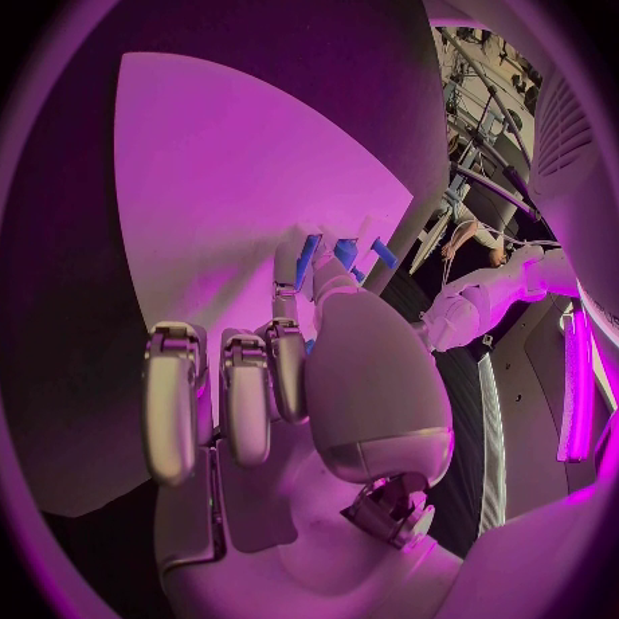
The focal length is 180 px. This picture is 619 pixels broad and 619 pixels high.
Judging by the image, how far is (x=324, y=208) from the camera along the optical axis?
14.4cm

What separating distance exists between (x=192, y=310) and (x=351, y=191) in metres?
0.155

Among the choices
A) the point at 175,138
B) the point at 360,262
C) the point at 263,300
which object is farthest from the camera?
the point at 360,262

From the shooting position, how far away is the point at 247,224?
0.338 ft

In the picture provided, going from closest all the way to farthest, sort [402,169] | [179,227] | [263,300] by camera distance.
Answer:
[179,227], [263,300], [402,169]

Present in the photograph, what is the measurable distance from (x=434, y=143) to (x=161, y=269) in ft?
1.250

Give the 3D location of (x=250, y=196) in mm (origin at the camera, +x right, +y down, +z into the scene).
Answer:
(-34, -52, 93)

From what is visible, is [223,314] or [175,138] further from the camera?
[223,314]

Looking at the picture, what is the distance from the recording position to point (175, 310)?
0.097 meters

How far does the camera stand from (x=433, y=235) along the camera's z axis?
134.4 centimetres

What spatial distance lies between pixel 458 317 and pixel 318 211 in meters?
0.355

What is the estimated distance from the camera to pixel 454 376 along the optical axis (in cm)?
164.9

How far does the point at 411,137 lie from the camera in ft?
0.536

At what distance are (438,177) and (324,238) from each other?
428mm

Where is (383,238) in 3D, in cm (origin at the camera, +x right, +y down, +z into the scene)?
(12.6, -9.7, 28.5)

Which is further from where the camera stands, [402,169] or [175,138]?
[402,169]

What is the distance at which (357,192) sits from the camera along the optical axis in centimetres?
16.2

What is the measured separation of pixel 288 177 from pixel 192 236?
63 mm

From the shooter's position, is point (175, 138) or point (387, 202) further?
point (387, 202)

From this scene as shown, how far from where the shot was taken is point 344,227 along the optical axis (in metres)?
0.184

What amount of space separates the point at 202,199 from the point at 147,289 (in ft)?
0.162

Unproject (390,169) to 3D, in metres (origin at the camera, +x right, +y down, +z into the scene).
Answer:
(0.095, -0.131, 0.177)

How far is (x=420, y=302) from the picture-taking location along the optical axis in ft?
6.974
